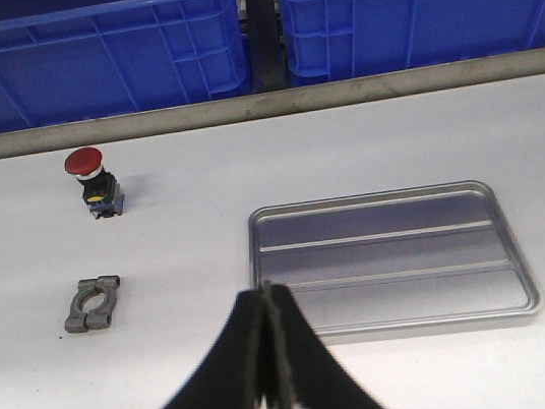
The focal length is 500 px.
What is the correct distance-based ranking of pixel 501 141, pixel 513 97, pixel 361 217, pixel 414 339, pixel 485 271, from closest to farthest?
pixel 414 339 < pixel 485 271 < pixel 361 217 < pixel 501 141 < pixel 513 97

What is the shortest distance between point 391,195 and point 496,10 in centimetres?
23.3

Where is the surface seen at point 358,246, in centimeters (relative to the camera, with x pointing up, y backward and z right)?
(-3.9, -47.1, 8.0)

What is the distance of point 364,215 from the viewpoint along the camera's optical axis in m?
0.494

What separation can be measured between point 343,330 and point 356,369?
0.032 meters

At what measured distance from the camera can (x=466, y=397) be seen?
1.224 ft

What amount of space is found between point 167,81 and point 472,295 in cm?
39.4

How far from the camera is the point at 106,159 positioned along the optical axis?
24.06 inches

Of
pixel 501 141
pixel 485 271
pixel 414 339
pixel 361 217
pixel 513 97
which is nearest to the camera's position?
pixel 414 339

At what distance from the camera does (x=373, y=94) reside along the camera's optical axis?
60.5 cm

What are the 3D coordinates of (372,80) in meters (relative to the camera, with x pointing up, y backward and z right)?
(0.145, -0.591, 0.118)

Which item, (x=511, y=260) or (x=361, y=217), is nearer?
(x=511, y=260)

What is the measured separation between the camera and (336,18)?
52.6 centimetres

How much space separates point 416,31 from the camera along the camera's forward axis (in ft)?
1.803

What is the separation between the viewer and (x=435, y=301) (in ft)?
1.388

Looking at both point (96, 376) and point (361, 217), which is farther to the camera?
point (361, 217)

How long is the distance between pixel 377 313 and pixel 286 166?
20.2 centimetres

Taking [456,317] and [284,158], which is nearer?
[456,317]

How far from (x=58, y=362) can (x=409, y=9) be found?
48.2 cm

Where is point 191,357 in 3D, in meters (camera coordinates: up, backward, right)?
(-0.128, -0.423, -0.068)

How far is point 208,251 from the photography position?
1.620 ft

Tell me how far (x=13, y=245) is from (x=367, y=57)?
44.5 centimetres

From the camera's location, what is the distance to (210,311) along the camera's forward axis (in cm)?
44.9
